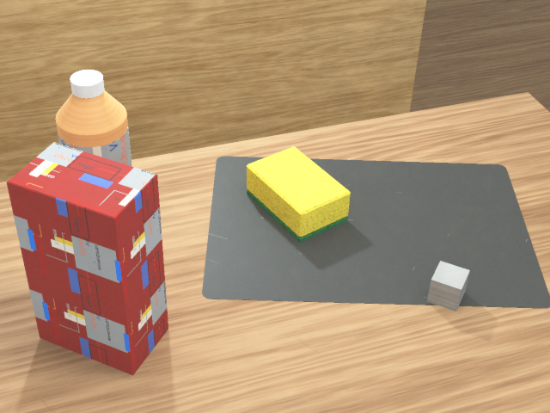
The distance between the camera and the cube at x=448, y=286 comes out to 0.74 m.
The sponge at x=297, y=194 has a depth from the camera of 0.82 m.
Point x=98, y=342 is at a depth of 0.68 m.
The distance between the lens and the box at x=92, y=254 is 0.62 m.
